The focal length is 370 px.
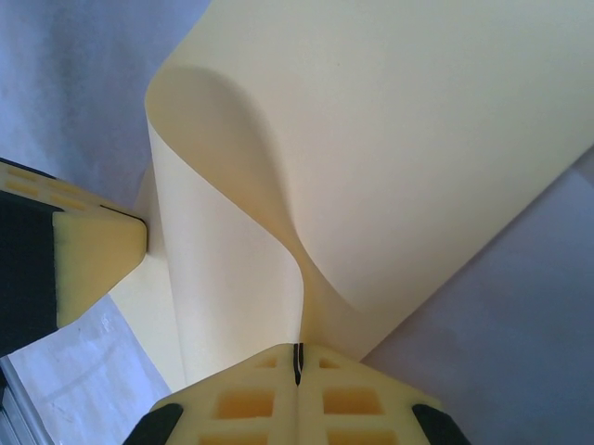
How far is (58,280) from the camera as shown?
10.1cm

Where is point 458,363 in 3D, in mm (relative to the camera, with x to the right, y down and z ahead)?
(35, 30, 78)

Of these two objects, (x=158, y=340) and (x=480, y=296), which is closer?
(x=480, y=296)

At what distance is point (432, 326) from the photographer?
0.264ft

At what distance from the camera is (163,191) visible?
122mm

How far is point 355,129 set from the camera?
0.08 metres

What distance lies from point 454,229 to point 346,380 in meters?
0.04

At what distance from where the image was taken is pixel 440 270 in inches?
3.06

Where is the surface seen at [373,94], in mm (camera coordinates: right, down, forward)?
(17, -29, 81)

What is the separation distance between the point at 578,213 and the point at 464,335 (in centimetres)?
3.2

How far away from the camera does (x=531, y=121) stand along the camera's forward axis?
0.214 feet

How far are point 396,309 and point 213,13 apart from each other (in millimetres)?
95

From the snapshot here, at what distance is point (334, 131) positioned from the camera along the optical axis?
8.7 cm

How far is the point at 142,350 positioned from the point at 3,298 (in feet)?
0.22

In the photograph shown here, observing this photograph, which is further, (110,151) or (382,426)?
(110,151)

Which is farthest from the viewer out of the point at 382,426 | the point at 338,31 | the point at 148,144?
the point at 148,144

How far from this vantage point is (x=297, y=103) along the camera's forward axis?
92 millimetres

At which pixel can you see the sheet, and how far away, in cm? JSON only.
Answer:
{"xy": [390, 140], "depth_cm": 8.0}
